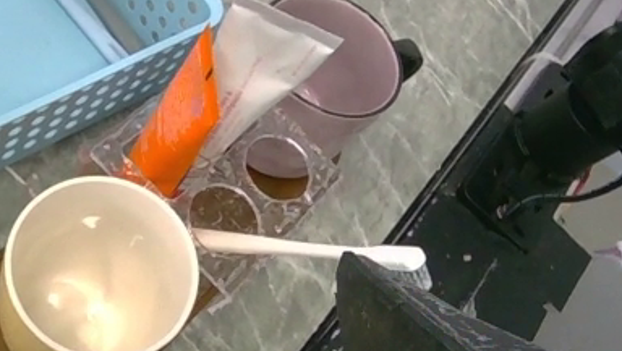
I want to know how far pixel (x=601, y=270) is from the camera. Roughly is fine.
594 mm
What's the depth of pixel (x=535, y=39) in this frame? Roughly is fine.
701 mm
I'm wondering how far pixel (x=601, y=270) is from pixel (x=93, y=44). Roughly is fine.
424 mm
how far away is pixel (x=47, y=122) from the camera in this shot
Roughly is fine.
371 mm
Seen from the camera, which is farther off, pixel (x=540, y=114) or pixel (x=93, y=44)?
pixel (x=540, y=114)
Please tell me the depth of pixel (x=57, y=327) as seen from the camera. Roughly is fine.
346 mm
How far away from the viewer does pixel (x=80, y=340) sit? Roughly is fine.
348 mm
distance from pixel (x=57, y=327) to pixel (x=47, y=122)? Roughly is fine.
114 mm
